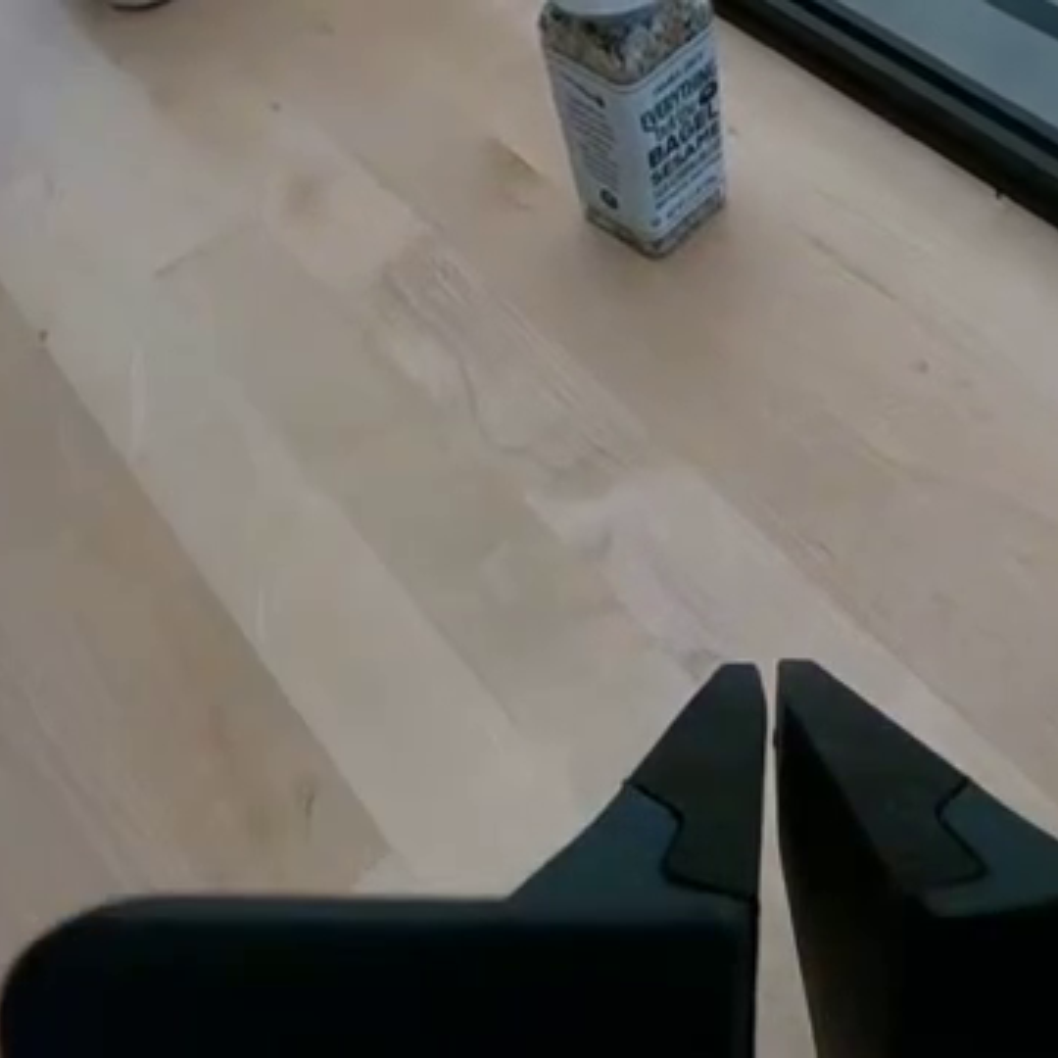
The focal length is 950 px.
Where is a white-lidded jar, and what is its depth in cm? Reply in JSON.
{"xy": [630, 54], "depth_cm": 27.9}
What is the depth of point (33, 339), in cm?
36.4
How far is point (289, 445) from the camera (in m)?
0.329
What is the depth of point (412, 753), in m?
0.273
